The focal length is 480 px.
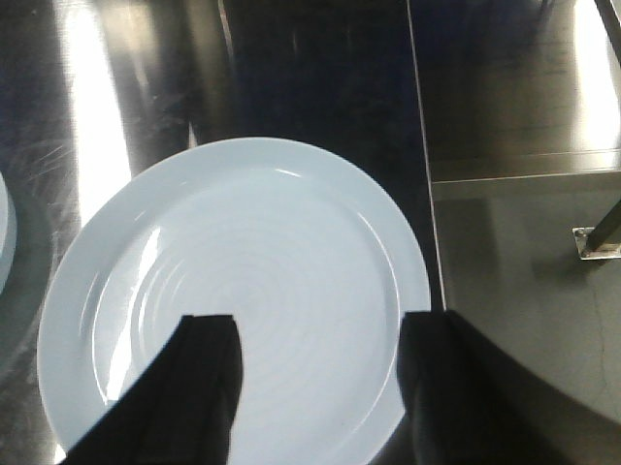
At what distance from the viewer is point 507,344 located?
102.1 cm

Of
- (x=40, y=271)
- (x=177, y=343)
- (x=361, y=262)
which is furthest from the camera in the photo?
(x=40, y=271)

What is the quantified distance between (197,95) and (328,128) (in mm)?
95

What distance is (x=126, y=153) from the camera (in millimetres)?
305

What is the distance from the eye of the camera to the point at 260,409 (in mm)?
217

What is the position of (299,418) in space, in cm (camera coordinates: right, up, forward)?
(-0.6, -8.8, 21.3)

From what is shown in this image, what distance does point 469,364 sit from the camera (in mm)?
90

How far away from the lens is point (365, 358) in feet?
0.719

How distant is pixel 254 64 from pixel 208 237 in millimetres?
137

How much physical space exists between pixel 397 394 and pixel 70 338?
0.157 meters

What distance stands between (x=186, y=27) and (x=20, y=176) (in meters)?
0.156

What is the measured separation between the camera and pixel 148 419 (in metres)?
0.076

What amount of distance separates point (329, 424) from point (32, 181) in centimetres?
23.5

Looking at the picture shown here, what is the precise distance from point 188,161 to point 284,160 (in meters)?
0.054

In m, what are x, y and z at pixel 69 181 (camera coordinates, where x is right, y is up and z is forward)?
(-0.151, 0.023, 0.300)

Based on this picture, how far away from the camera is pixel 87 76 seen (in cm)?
34.6

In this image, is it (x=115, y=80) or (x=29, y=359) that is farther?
(x=115, y=80)

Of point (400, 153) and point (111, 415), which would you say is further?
point (400, 153)

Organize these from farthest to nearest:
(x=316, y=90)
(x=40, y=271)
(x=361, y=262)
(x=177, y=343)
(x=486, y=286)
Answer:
(x=486, y=286)
(x=316, y=90)
(x=40, y=271)
(x=361, y=262)
(x=177, y=343)

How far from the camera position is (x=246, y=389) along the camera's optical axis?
8.79 inches

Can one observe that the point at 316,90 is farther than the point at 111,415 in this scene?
Yes

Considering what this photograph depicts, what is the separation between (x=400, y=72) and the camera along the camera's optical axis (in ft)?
1.011

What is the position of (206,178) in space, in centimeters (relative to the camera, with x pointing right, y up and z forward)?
(-6.0, 2.2, 27.2)
